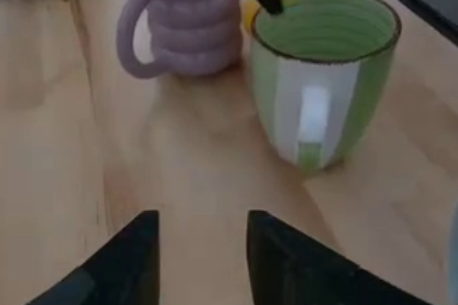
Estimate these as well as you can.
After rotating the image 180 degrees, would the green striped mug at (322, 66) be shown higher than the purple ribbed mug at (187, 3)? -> yes
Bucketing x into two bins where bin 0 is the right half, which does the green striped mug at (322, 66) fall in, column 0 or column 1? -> column 0
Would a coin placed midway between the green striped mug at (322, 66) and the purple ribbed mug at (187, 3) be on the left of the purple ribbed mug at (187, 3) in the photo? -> no
